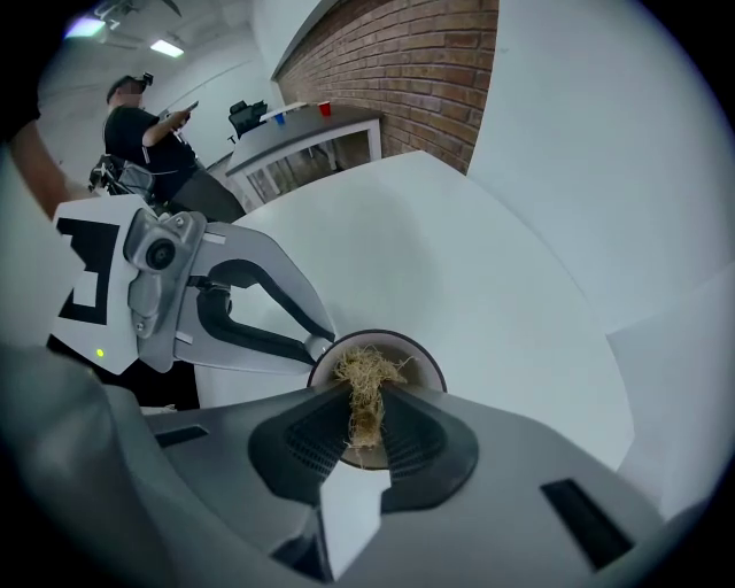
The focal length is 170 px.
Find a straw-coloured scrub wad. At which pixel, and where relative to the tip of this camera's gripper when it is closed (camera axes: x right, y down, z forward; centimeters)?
[365,386], offset (0.5, 0.3, -0.7)

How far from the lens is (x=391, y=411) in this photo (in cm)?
8.8

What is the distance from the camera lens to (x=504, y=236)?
227mm

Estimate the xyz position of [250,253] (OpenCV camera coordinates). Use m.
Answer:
(-0.073, -0.026, 0.095)

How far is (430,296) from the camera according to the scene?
202 millimetres

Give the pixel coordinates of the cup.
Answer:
(427, 354)

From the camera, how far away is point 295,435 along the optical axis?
5.3cm

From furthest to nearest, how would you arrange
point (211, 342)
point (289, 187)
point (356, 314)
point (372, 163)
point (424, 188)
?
1. point (289, 187)
2. point (372, 163)
3. point (424, 188)
4. point (356, 314)
5. point (211, 342)

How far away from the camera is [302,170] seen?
1831 mm

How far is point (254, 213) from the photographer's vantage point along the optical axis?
1.055 feet

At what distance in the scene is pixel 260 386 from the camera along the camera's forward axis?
0.589ft

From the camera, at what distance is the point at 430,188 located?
0.289m

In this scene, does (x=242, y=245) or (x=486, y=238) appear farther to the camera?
(x=486, y=238)

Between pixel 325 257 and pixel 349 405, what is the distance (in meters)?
0.197

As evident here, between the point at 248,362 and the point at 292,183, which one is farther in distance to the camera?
the point at 292,183

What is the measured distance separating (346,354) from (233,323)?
0.266 ft

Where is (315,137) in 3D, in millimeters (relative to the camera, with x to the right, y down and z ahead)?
(-240, -712, 609)

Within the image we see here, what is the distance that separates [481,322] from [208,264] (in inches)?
10.04
